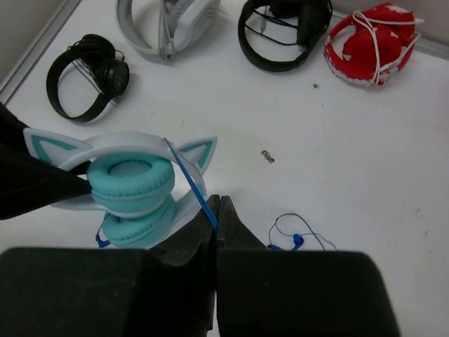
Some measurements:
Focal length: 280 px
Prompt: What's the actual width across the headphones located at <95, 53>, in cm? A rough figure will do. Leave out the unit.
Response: 17

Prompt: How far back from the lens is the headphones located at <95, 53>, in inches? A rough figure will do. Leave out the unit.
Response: 20

